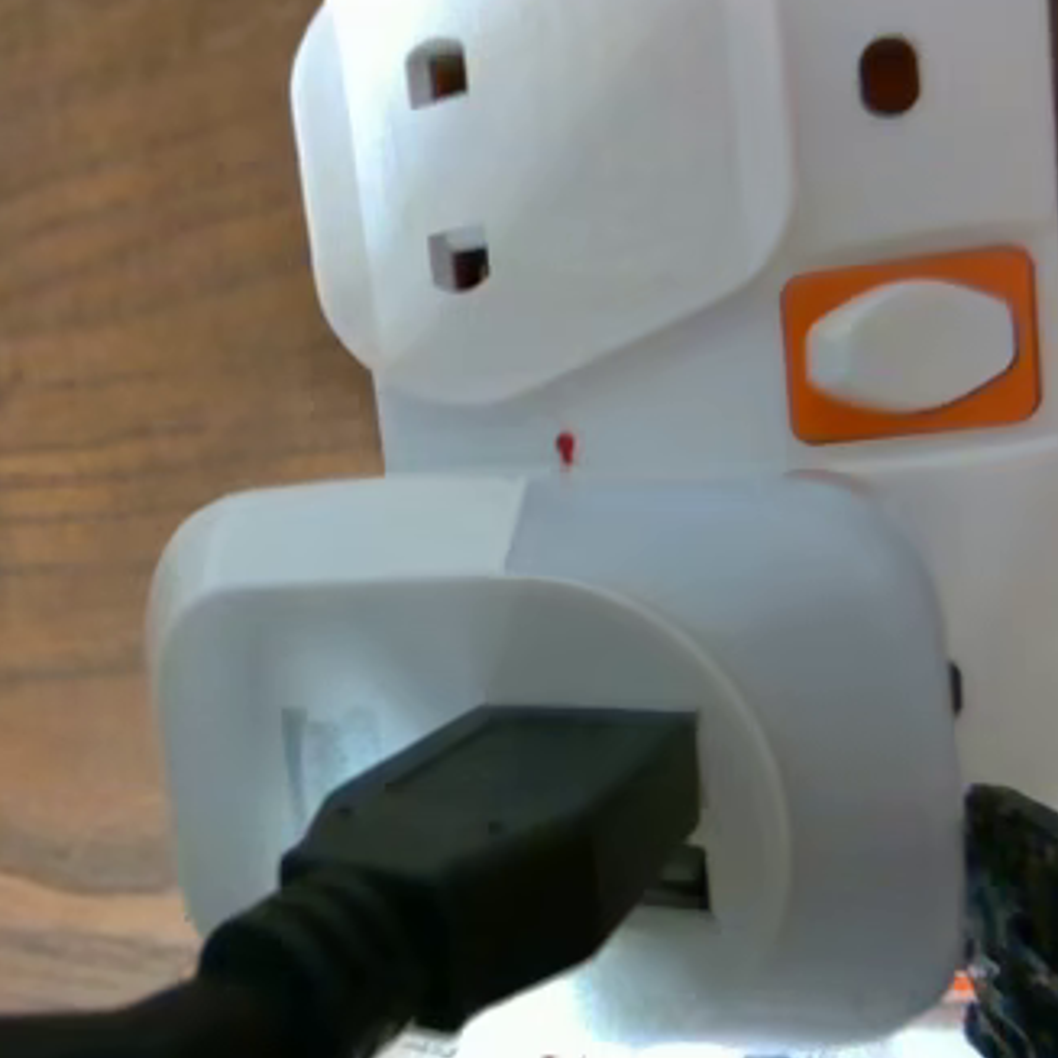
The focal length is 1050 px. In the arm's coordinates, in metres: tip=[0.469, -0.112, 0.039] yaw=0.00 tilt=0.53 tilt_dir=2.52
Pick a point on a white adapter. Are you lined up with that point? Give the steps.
White adapter: pixel (389, 603)
Spot straight below the gripper: (541, 746)
Error right in the picture ≈ 0.005 m (measured parallel to the ground, though from here the point appears left of the landing spot)
Error up in the picture ≈ 0.031 m
Picture right, in the arm's axes = (cos(yaw), sin(yaw)) = (cos(0.00), sin(0.00)) = (1.000, 0.000)
Picture up, in the arm's axes = (-sin(yaw), cos(yaw)) = (0.000, 1.000)
Move = error right · picture right + error up · picture up = 0.005 · (1.000, 0.000) + 0.031 · (0.000, 1.000) = (0.005, 0.031) m
Target = tip + move = (0.469, -0.112) + (0.005, 0.031) = (0.474, -0.081) m
Length of the move = √(0.005² + 0.031²) = 0.031 m
Lined up (within 0.02 m)? 0.031 ≥ 0.02, so no
